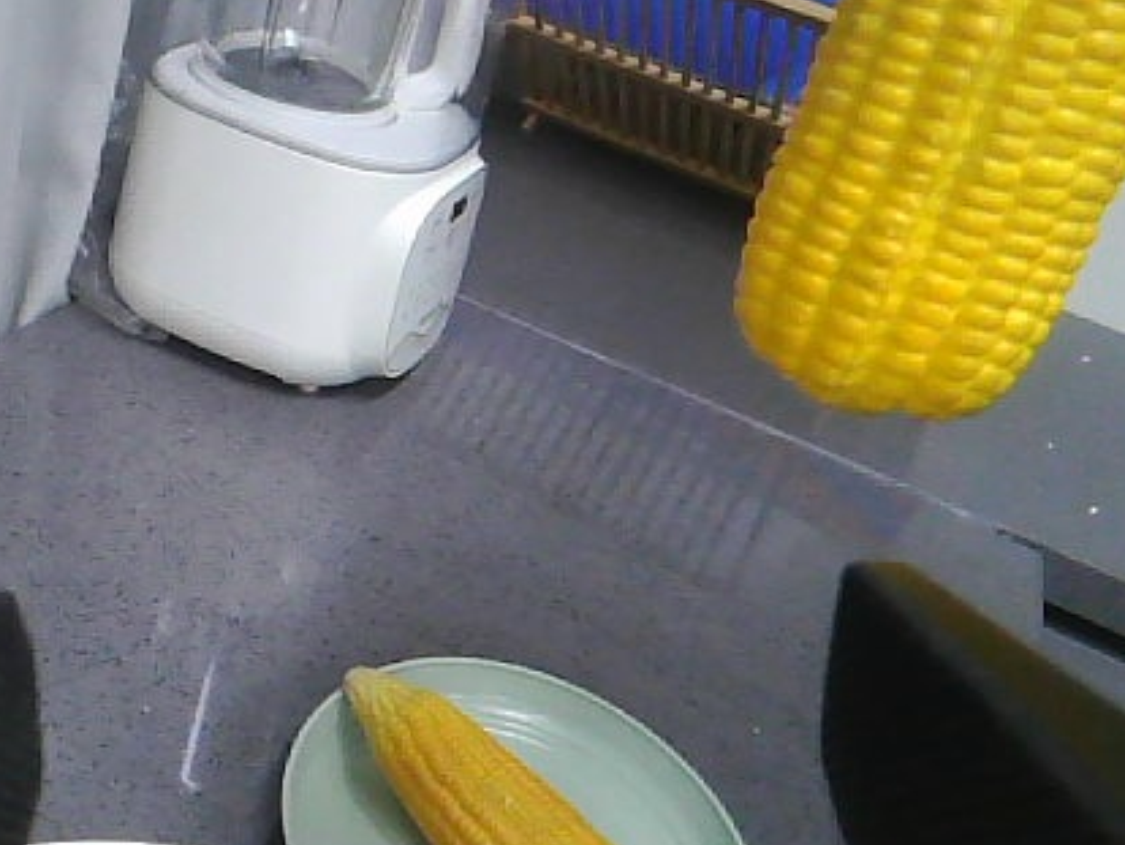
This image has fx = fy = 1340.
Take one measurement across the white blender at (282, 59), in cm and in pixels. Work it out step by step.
Real size ≈ 21.2 cm
Opposite edges: (167, 34), (483, 104)
Apparent size = √((483 - 167)² + (104 - 34)²) = 324 px
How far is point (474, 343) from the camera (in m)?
0.99
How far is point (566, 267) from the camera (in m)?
1.17
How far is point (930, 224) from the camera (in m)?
0.18
